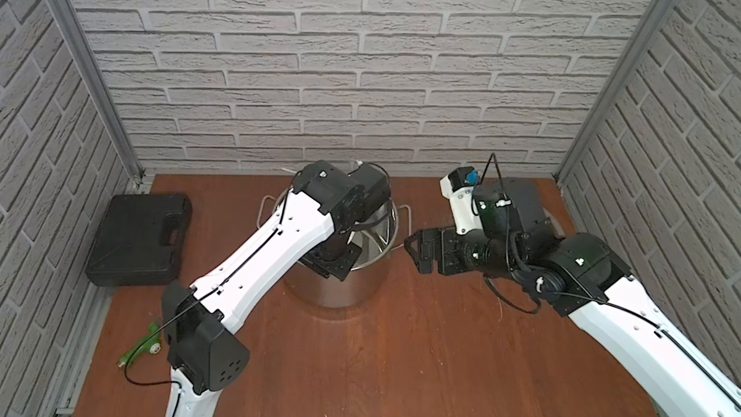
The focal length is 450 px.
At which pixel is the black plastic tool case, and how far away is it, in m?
(139, 242), 1.012 m
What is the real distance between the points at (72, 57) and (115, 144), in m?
0.246
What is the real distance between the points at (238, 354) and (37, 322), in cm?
56.1
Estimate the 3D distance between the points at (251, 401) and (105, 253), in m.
0.459
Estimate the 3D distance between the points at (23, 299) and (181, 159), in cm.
55.0
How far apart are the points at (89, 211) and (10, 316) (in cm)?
31.5
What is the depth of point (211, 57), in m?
1.002
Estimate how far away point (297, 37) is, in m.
0.973
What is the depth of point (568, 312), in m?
0.475
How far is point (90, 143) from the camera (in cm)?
104.3
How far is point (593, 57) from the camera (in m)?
0.999
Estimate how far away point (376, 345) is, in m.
0.925
